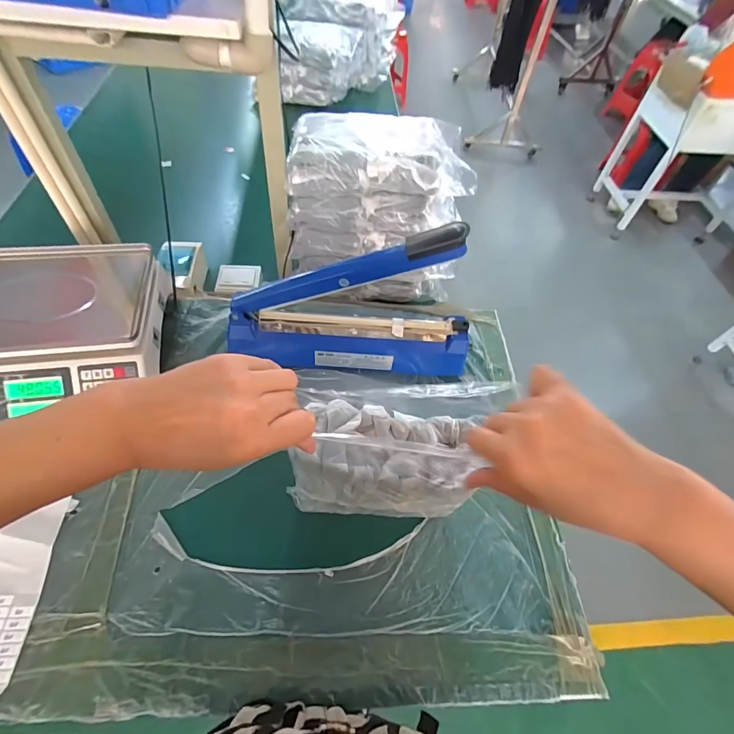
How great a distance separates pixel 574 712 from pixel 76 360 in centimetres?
143.0

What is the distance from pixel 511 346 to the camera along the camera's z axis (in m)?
2.430

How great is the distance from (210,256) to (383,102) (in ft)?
3.033

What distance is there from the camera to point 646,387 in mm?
1914

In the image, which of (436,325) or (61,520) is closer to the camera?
(61,520)

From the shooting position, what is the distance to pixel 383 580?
1.680ft

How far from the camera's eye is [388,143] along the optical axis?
2.302 ft

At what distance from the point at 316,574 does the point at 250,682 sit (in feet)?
0.414

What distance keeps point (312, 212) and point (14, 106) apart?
0.423 m

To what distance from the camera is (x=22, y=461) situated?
0.743 feet

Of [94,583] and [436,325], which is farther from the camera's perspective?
[436,325]

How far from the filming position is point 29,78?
54.6 centimetres

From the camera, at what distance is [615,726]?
3.557 feet

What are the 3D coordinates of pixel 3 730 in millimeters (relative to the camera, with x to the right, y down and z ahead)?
(-368, 367, 406)

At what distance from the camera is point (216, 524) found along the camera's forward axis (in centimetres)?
64.8

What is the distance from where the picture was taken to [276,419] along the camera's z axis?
0.841 feet

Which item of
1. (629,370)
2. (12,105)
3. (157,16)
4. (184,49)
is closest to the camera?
(157,16)

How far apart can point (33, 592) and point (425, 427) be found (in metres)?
0.502

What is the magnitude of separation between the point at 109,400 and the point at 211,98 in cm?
141.2

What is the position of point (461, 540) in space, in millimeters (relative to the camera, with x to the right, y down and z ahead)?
(129, 237, 549)

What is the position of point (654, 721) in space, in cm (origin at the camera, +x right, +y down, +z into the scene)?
(76.6, 94.5, 107.1)

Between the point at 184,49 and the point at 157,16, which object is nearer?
the point at 157,16

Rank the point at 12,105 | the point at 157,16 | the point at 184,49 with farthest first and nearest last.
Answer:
the point at 12,105 → the point at 184,49 → the point at 157,16
